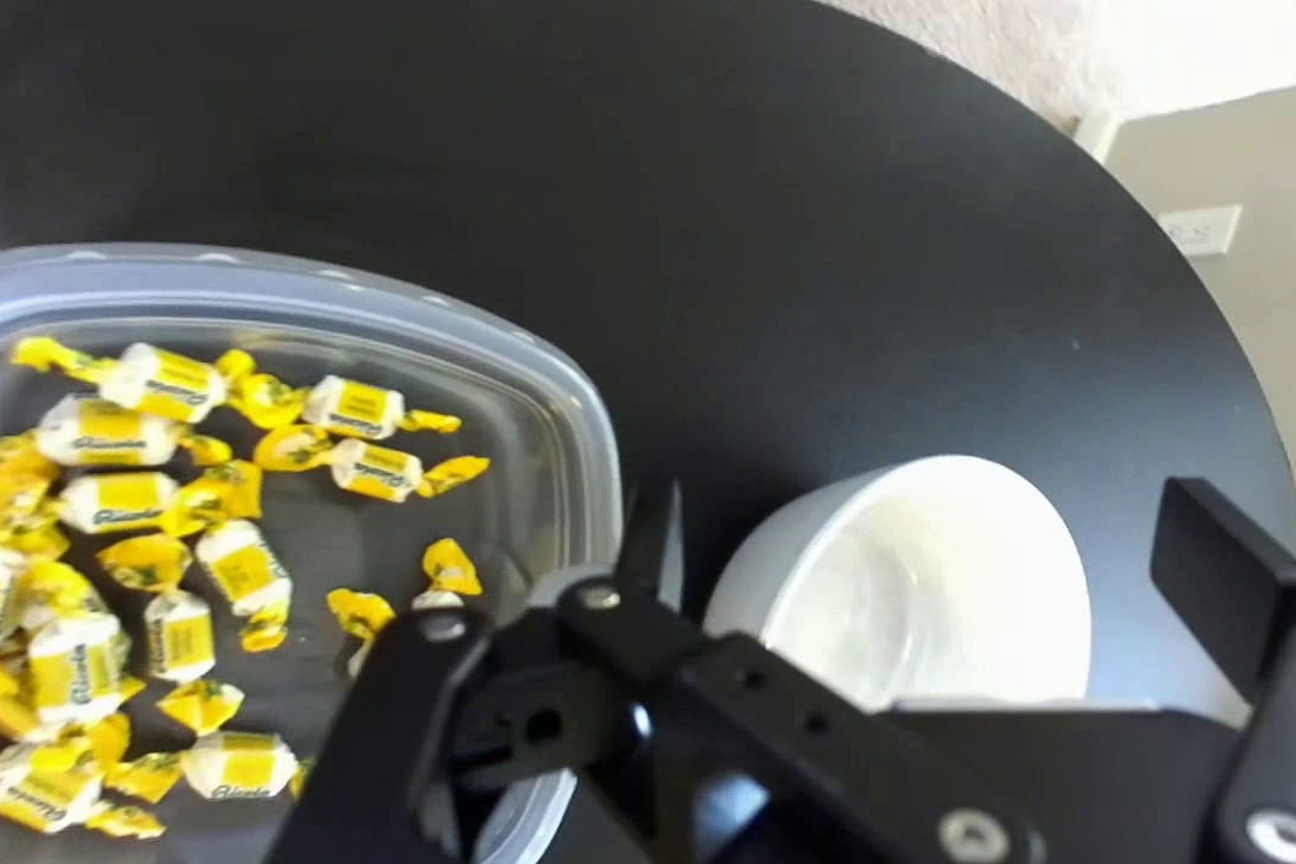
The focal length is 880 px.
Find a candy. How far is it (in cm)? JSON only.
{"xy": [240, 763], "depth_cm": 24.0}
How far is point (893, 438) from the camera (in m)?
0.384
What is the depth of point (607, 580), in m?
0.119
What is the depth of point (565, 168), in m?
0.296
